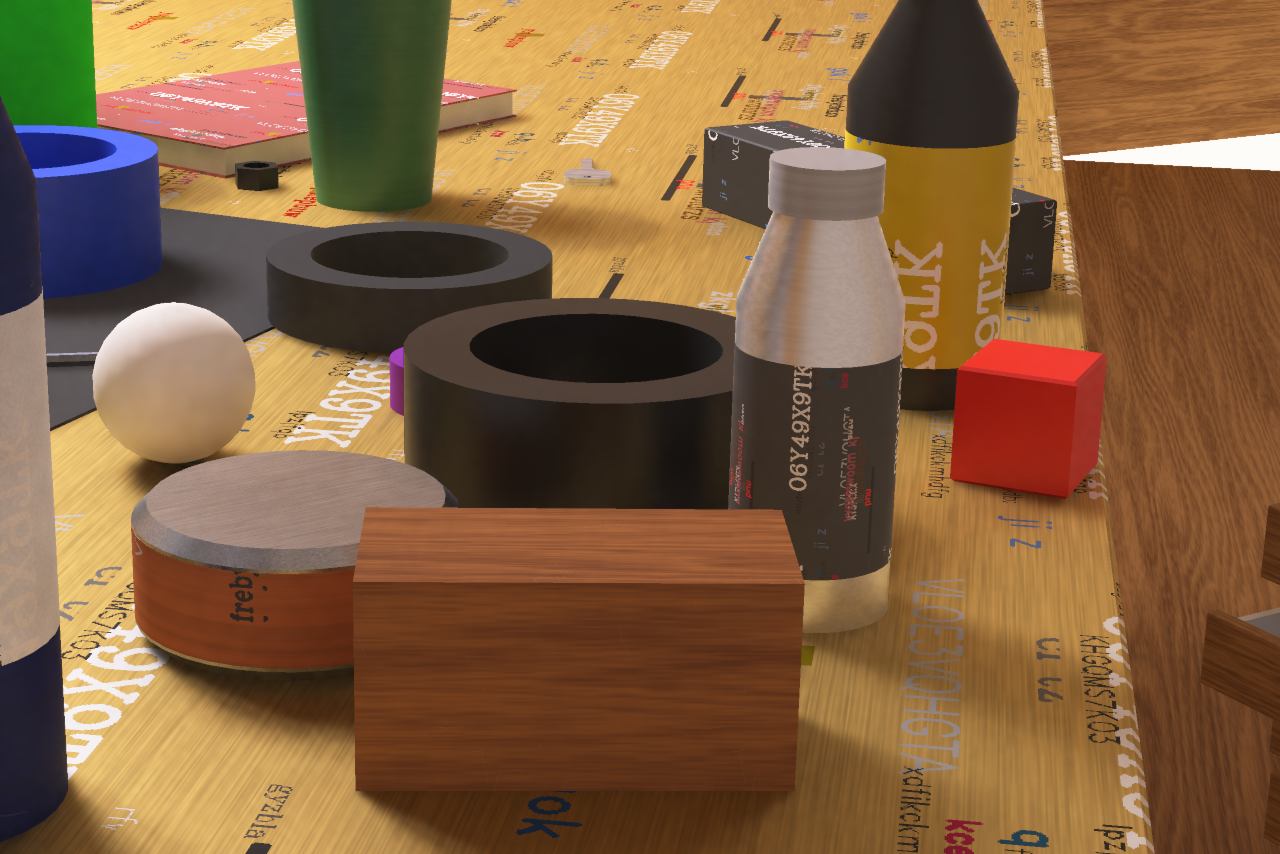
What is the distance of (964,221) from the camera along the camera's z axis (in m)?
0.810

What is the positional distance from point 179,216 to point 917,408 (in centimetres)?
40.2

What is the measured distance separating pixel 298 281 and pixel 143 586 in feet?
0.956

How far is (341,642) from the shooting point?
1.951 ft

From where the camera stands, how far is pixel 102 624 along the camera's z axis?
0.630m

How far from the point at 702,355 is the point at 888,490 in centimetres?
12.1

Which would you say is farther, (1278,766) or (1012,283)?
(1278,766)

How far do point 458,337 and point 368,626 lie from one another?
0.209 meters

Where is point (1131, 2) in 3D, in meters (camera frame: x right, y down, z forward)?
(1.081, -0.934, 5.289)

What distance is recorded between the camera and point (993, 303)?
2.719ft

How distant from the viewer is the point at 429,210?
1.108 m

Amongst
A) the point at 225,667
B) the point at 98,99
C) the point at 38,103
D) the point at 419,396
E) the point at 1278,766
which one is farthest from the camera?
the point at 1278,766

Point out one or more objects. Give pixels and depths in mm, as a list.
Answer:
- ball (173, 383): 728 mm
- bottle (822, 380): 615 mm

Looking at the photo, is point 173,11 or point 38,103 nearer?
point 38,103

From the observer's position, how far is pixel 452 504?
62.8 centimetres

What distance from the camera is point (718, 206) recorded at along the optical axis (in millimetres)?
1117

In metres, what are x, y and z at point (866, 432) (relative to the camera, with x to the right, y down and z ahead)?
(0.059, 0.001, 0.623)

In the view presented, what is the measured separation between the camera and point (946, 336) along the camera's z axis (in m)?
0.821
